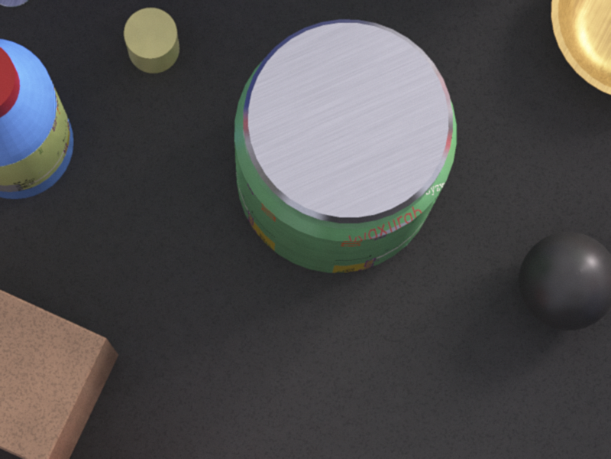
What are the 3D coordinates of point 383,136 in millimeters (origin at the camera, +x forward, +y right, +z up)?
(621, 30, 36)

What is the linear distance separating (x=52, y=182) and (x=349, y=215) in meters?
0.164

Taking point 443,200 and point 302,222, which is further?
point 443,200

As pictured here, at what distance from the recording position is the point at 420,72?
2.056ft

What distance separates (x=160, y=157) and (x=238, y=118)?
91 millimetres

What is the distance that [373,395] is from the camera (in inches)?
27.71

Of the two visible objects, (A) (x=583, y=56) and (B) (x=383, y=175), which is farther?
(A) (x=583, y=56)

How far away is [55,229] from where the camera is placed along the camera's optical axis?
714 mm

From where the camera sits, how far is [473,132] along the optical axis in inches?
28.66

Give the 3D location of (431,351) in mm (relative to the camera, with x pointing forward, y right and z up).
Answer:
(708, 56, -54)

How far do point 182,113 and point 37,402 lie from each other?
15.8cm

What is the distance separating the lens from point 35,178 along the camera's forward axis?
69.1 cm

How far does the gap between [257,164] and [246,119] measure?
0.019m

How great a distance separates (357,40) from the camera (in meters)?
0.628

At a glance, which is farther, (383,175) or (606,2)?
(606,2)

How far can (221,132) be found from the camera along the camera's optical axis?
72.4cm

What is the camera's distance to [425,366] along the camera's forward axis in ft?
2.319
